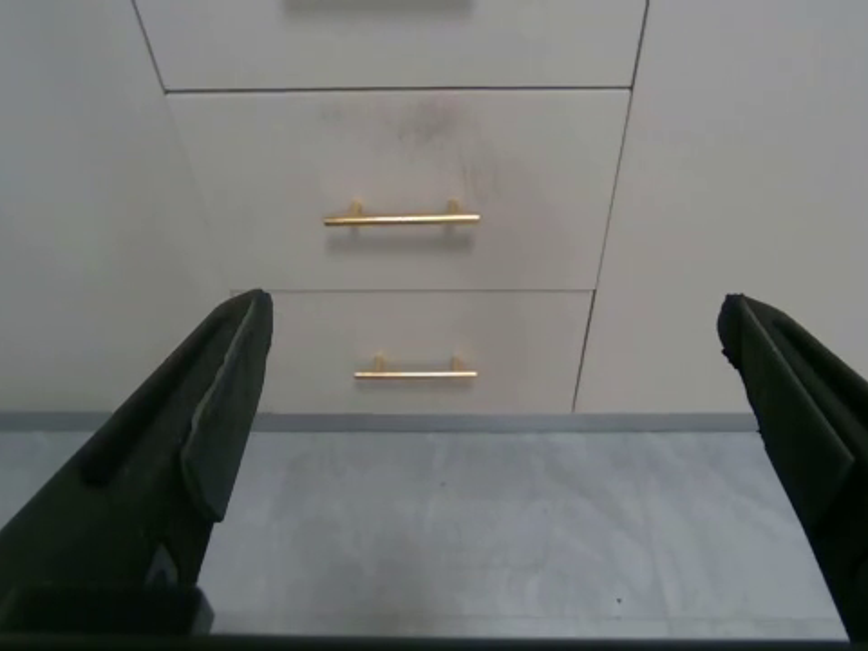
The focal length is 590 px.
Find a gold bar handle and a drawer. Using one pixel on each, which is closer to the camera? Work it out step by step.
Gold bar handle: pixel (452, 217), depth ≈ 59.1 cm
Drawer: pixel (228, 44), depth ≈ 47.9 cm
Compare the depths: 47.9 < 59.1
Answer: drawer
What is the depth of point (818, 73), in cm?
50.1
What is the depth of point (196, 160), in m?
0.552
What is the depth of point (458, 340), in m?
0.734
